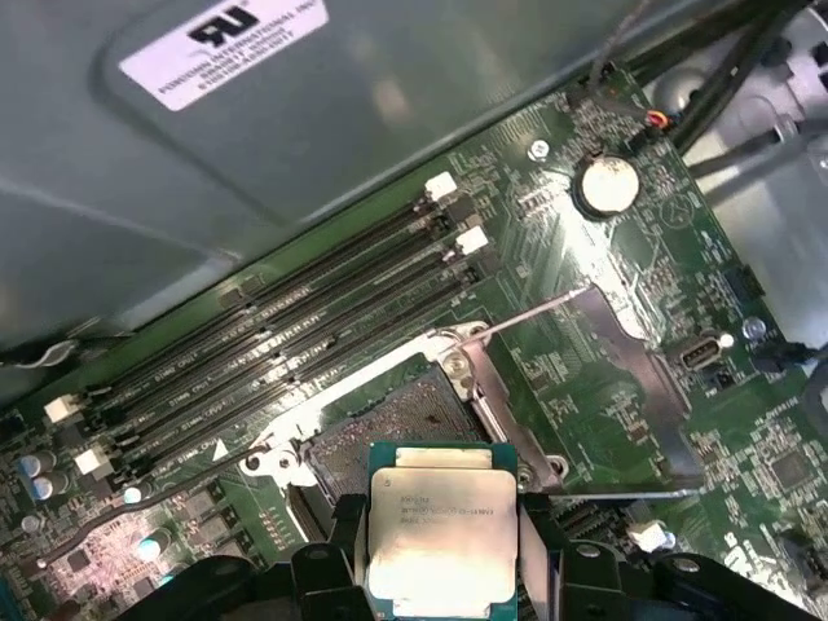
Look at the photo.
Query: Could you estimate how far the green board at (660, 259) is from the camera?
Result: 7.3 in
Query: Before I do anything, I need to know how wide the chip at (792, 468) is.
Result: 0.5 in
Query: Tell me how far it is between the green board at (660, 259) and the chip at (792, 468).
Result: 3.5 in
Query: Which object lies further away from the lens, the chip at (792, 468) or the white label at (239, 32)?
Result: the chip
